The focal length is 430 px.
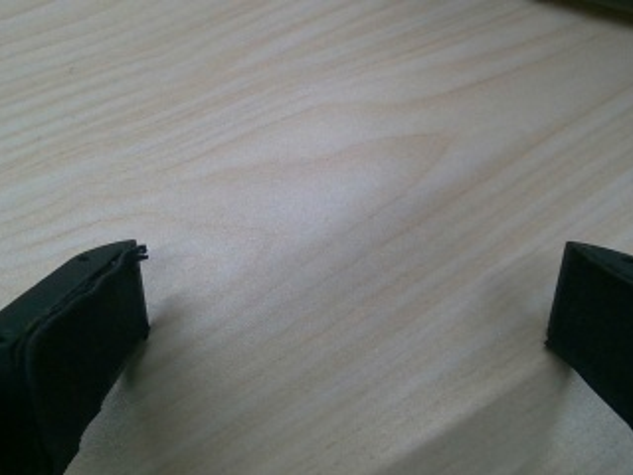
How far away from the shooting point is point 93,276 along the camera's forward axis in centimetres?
7.4

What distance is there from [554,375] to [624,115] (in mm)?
85

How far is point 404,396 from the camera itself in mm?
96

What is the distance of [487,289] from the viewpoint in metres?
0.107

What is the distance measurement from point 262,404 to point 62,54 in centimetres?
13.0

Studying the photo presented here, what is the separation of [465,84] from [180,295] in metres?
0.106

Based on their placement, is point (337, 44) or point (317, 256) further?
point (337, 44)

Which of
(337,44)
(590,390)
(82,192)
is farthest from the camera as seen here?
(337,44)

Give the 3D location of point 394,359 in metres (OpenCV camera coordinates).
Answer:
(0.018, 0.028, 0.099)

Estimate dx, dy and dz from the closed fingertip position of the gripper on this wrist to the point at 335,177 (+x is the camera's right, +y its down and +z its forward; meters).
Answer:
(-0.002, -0.024, 0.007)

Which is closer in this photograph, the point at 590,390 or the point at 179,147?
the point at 590,390

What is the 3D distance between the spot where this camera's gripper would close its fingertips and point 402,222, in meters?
0.019

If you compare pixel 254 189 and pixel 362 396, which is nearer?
pixel 362 396

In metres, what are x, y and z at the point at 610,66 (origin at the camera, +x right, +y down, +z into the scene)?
(0.095, -0.055, 0.140)

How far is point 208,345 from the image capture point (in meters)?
0.100

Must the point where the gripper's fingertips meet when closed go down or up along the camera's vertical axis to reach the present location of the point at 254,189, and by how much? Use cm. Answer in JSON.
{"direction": "up", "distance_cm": 2.1}

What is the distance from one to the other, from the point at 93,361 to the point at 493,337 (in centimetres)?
8.5

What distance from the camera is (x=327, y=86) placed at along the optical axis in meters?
0.135

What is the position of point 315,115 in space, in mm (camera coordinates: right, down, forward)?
(0, -37, 130)

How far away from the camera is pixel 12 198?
0.116 metres

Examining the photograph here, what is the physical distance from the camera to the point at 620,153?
12.5 centimetres

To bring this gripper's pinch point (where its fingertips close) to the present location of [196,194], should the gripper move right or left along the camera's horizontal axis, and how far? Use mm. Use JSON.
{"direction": "left", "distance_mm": 40}

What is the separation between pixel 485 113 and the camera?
13.1 cm

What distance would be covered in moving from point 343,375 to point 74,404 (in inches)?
2.14

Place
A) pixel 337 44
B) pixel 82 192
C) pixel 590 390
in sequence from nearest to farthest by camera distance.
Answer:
pixel 590 390
pixel 82 192
pixel 337 44

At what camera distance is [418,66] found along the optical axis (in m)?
0.139

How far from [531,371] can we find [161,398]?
8.4cm
